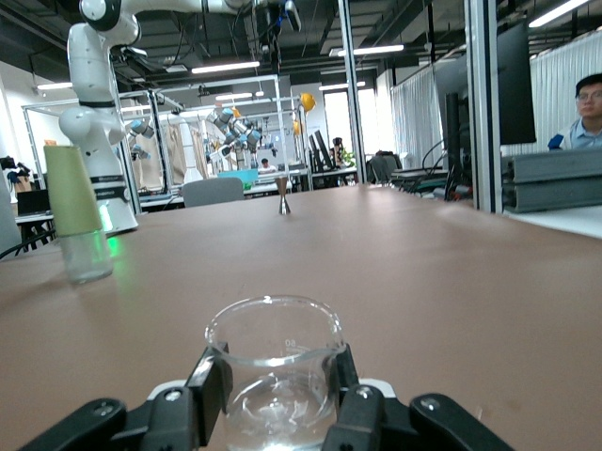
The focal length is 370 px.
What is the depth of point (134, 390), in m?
0.279
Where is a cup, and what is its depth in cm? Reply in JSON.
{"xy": [285, 342], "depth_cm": 16.3}
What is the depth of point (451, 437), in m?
0.093
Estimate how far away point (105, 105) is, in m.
1.123
